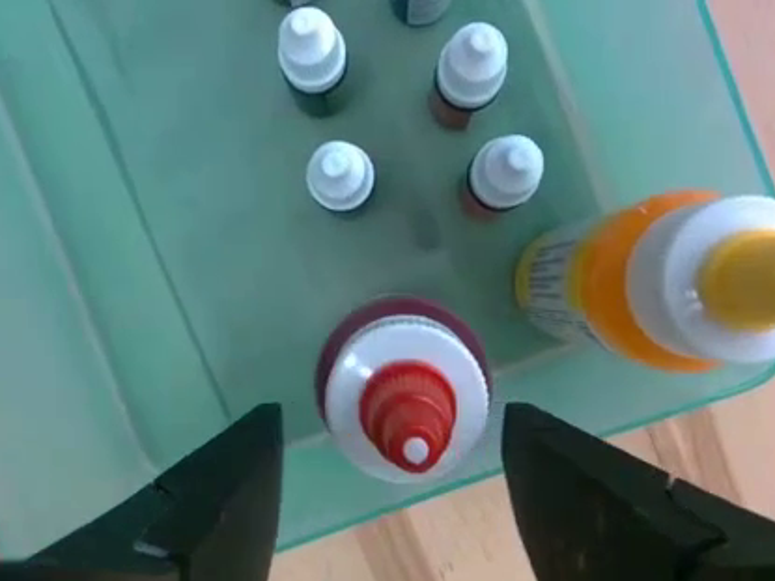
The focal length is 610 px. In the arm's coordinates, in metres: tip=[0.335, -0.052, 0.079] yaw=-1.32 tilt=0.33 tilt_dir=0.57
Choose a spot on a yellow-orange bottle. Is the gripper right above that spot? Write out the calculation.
Yellow-orange bottle: at (701, 279)
Where the gripper would land: (406, 436)
Gap right in the picture ≈ 0.046 m
Gap up in the picture ≈ 0.027 m
Picture right, in the arm's axes = (cos(yaw), sin(yaw)) = (cos(-1.32), sin(-1.32)) = (0.248, -0.969)
Picture up, in the arm's axes = (-sin(yaw), cos(yaw)) = (0.969, 0.248)
Move = gap right × picture right + gap up × picture up = 0.046 × (0.248, -0.969) + 0.027 × (0.969, 0.248) = (0.038, -0.038) m
Target = tip + move = (0.335, -0.052) + (0.038, -0.038) = (0.373, -0.090) m
Length of the move = √(0.038² + (-0.038)²) = 0.054 m
Lined up (within 0.02 m)? 0.054 ≥ 0.02, so no
